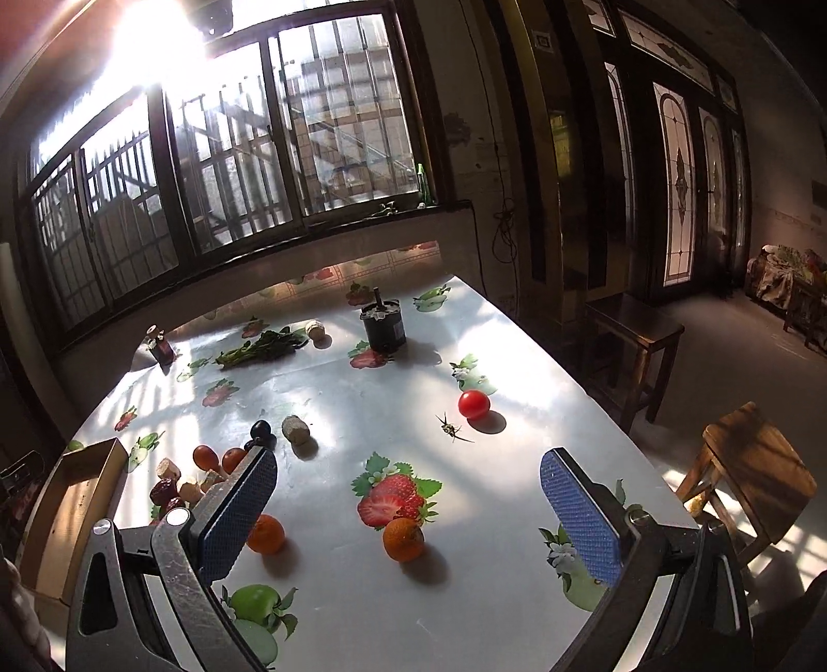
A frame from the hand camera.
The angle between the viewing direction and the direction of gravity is 63°.
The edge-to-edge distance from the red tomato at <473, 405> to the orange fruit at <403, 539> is 130 millimeters.
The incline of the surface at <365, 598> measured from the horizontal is 0°.
